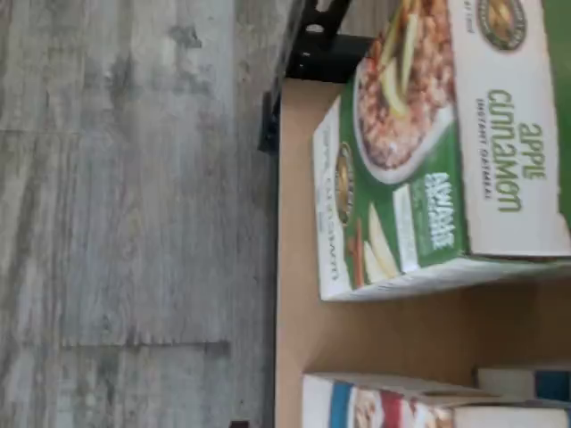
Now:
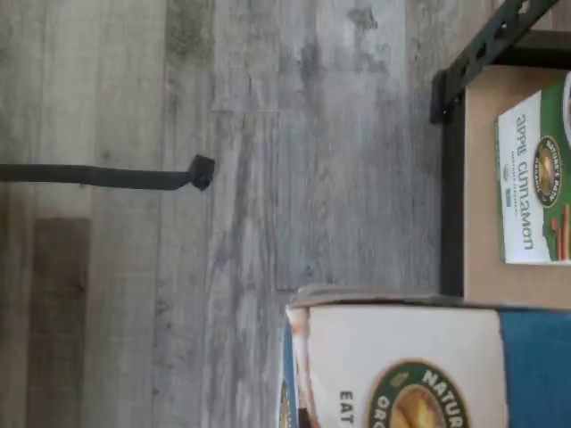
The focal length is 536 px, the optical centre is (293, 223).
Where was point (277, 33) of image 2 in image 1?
[84, 47]
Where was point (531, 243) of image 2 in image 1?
[336, 272]
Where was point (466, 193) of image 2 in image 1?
[280, 220]
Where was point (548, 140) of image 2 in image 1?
[344, 147]
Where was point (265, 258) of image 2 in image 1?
[50, 307]
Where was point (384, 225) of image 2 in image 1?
[204, 265]
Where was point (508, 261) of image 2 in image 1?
[323, 298]
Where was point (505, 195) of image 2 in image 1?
[318, 220]
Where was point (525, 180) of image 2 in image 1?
[330, 198]
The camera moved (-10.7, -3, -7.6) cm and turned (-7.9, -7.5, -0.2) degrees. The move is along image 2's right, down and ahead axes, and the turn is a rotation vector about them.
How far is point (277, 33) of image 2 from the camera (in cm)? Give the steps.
Match in image 1: (84, 47)
Lens distortion: small
Corrected for the turn = (84, 47) rotated by (7.9, 7.5, 0.2) degrees = (153, -30)
Disparity in x = 153 − 277 = -124 px
Pixels from centre = 153 − 293 = -140 px
Depth = (focal length × move right − pixels from centre × move ahead) ÷ disparity = (536 × (-10.7) − (-140) × (-7.6)) ÷ (-124) = (-5735.2 − 1064) ÷ (-124) = -6799.2 ÷ (-124) = 54.8 cm
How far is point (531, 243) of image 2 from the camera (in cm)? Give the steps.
Match in image 1: (336, 272)
Lens distortion: small
Corrected for the turn = (336, 272) rotated by (7.9, 7.5, 0.2) degrees = (408, 198)
Disparity in x = 408 − 531 = -123 px
Pixels from centre = 408 − 293 = 115 px
Depth = (focal length × move right − pixels from centre × move ahead) ÷ disparity = (536 × (-10.7) − 115 × (-7.6)) ÷ (-123) = (-5735.2 − (-874)) ÷ (-123) = -4861.2 ÷ (-123) = 39.5 cm
